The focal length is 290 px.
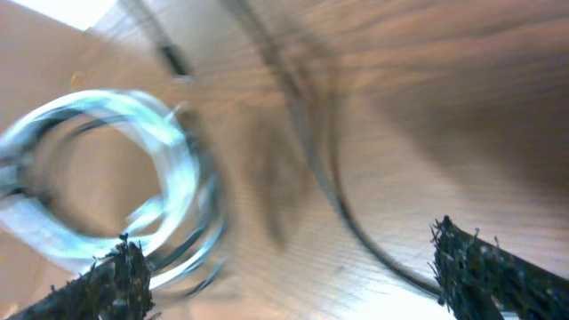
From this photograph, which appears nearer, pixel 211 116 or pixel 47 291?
pixel 211 116

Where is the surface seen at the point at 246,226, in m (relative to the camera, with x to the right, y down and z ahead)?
(-0.034, 0.065, 0.277)

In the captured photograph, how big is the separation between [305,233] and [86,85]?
77.7cm

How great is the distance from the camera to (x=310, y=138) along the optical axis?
0.242 m

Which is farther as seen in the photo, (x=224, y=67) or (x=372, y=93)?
(x=224, y=67)

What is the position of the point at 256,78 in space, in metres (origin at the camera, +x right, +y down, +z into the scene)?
(-0.026, -0.083, 0.298)

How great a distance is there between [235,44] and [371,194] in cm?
23.6

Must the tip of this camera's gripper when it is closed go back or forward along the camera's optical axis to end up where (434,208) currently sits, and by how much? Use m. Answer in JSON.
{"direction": "forward", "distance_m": 0.078}

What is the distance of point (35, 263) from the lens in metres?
0.756

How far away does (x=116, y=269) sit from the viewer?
8.0 centimetres

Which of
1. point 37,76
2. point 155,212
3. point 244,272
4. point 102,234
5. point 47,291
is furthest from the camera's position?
point 37,76

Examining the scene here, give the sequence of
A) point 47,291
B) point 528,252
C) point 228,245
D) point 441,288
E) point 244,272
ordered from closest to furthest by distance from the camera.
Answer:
point 441,288 → point 528,252 → point 244,272 → point 228,245 → point 47,291

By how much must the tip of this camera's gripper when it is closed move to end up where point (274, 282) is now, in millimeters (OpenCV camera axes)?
(-6, 70, 150)

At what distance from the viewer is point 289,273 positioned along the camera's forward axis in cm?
23.5

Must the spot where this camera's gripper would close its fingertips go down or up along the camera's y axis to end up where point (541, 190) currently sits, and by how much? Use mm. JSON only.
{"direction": "up", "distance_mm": 19}

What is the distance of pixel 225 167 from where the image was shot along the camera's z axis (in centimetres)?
31.1

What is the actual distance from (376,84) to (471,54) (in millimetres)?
59

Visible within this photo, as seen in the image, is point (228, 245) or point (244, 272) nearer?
point (244, 272)

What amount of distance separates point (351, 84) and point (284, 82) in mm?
71

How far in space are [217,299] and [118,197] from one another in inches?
12.25

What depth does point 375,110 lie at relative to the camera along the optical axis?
0.207 m

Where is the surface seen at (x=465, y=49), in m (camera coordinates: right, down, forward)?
(0.112, -0.066, 0.174)

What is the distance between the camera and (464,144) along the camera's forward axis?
0.547 ft

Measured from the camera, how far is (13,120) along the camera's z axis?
2.387 ft

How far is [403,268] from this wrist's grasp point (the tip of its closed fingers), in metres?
0.118

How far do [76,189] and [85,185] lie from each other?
66mm

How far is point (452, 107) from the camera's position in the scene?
174mm
